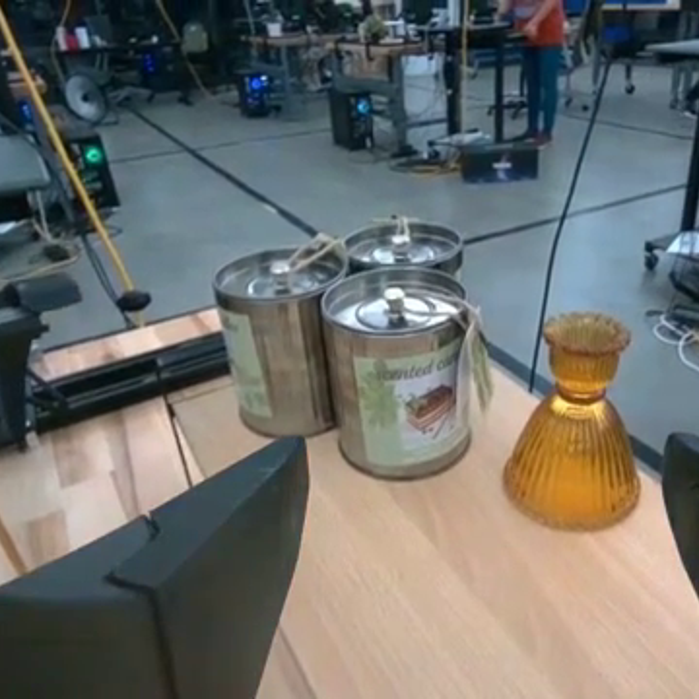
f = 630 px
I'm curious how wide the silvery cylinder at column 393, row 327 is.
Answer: Around 6.5 cm.
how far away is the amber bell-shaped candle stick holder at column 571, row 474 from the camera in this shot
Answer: Around 30.1 cm.
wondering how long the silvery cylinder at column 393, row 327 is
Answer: Around 11.4 cm.
